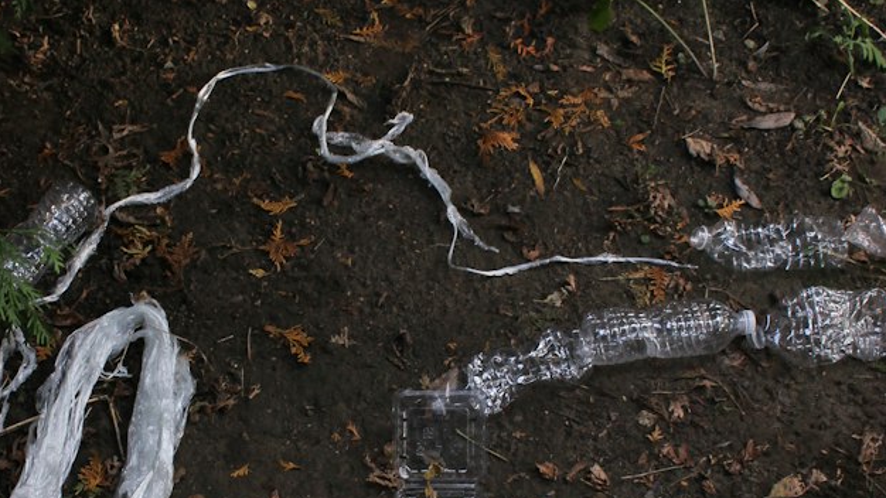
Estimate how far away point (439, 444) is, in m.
3.631
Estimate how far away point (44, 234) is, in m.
3.813
